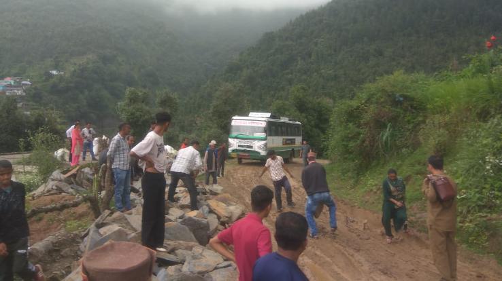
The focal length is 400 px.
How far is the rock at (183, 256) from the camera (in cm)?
533.6
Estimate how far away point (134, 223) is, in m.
6.098
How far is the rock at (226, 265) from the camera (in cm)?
528.5
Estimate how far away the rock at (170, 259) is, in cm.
499.2
